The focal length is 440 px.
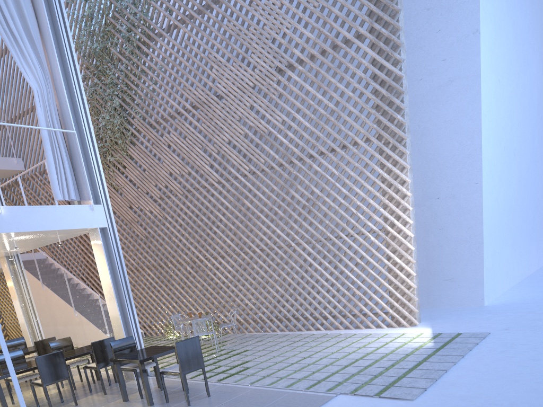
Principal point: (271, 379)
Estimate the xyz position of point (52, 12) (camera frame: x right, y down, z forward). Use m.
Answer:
(-1.51, -2.53, 3.02)

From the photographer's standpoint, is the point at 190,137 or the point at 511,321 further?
the point at 190,137

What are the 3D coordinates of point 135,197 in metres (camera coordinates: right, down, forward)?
(-1.69, -2.24, 5.41)

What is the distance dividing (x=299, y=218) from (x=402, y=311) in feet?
4.53

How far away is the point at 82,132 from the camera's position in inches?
127

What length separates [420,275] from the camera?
16.1ft

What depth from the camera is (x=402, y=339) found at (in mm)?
3636

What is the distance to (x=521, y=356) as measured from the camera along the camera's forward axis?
9.04ft

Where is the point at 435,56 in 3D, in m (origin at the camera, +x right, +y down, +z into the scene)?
(1.57, -3.09, 4.18)

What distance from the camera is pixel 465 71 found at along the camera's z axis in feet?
13.3

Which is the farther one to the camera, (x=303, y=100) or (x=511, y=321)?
(x=303, y=100)

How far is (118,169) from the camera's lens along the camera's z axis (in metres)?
5.50

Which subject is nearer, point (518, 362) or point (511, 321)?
point (518, 362)

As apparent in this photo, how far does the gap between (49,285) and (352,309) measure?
4440 millimetres

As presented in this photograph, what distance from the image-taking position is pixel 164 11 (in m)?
4.43

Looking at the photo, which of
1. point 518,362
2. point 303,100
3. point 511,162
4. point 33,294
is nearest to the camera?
point 518,362

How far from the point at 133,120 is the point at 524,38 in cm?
477

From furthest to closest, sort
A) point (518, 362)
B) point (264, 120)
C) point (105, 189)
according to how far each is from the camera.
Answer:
1. point (264, 120)
2. point (105, 189)
3. point (518, 362)

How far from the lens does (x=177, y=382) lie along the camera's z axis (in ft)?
11.1

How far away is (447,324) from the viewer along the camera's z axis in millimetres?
4002

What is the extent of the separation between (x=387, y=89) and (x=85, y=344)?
184 inches

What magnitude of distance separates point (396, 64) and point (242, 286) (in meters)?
2.48

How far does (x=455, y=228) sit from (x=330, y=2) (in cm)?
274
